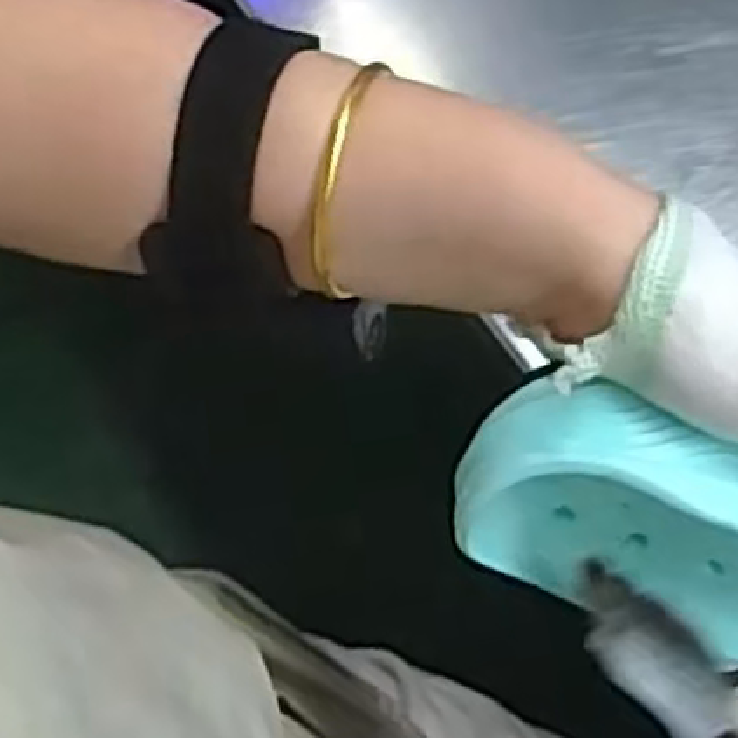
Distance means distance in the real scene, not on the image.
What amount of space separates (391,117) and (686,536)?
13.0 centimetres

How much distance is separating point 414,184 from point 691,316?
0.241 ft

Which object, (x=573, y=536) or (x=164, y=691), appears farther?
(x=573, y=536)

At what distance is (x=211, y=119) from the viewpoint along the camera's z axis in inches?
11.90

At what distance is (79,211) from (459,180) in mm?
99

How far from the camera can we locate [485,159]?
28.8 centimetres

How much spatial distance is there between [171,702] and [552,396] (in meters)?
0.106

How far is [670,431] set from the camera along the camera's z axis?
0.943ft

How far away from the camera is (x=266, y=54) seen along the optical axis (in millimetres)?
309

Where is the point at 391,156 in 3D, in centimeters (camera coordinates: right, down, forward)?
(0.5, -5.1, 29.3)

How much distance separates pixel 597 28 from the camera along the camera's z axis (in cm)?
53.4

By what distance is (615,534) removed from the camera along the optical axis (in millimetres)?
326

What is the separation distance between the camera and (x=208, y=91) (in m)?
0.303

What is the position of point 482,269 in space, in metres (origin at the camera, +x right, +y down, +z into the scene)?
(0.028, -0.024, 0.299)

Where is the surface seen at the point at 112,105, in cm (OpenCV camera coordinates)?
(-6.2, -6.4, 30.4)

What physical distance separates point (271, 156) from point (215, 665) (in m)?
0.119

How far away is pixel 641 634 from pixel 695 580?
36 millimetres

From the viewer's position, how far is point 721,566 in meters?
0.317

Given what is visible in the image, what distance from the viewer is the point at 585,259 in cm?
28.2

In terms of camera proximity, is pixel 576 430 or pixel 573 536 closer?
pixel 576 430
